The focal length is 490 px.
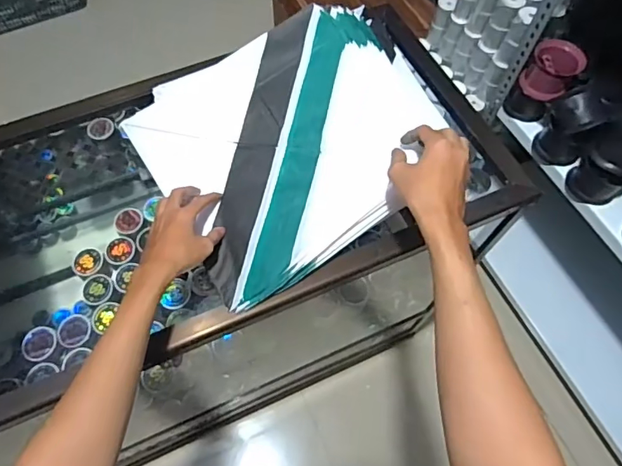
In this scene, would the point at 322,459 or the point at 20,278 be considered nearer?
the point at 20,278

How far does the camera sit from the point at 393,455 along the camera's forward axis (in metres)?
1.412

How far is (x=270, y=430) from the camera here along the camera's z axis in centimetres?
148.2

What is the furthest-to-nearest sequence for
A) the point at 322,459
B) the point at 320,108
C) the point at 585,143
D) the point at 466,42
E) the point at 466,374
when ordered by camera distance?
the point at 322,459, the point at 466,42, the point at 585,143, the point at 320,108, the point at 466,374

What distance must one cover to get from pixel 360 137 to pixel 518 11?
653 mm

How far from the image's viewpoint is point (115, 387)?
0.467m

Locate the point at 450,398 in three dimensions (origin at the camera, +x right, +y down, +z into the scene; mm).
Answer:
(116, 137, 445)

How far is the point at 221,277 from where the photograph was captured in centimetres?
65.0

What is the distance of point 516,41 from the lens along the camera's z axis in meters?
1.090

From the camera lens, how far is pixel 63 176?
1300 mm

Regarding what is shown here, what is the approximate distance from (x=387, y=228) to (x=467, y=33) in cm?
82.6

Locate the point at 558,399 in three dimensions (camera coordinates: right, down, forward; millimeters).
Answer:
(726, 481, 1576)

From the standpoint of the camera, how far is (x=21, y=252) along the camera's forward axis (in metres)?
1.202

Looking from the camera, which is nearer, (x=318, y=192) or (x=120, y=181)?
(x=318, y=192)

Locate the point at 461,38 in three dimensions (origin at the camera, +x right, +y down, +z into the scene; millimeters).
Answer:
(400, -522, 1283)

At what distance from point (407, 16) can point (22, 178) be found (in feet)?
4.540

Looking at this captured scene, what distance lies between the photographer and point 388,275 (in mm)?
1173

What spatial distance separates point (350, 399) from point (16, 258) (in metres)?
0.981

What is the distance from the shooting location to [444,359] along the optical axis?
0.464 metres

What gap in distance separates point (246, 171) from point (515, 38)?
76.6cm

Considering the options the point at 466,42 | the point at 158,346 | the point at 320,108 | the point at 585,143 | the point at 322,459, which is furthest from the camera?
the point at 322,459

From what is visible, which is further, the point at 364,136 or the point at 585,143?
the point at 585,143

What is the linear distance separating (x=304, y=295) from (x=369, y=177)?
179 millimetres
